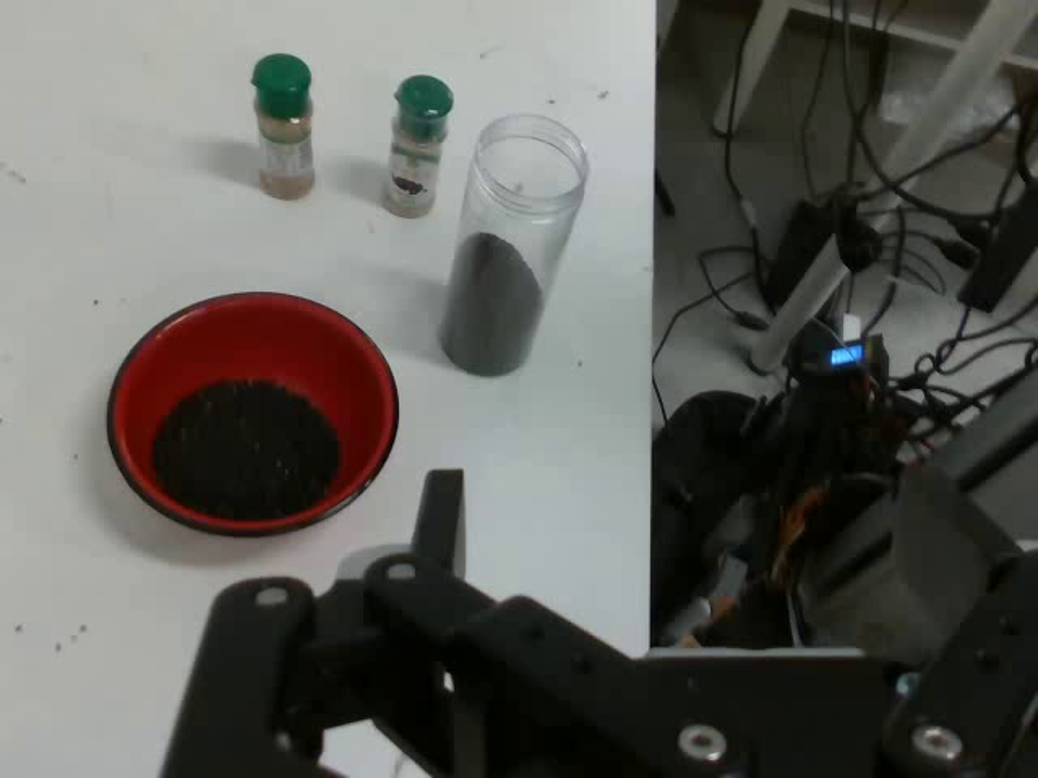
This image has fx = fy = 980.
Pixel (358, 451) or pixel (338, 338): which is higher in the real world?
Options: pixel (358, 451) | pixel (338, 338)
pixel (338, 338)

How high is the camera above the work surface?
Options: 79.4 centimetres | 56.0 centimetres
56.0 centimetres

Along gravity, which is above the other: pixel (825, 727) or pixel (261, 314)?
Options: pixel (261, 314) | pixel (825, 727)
pixel (825, 727)

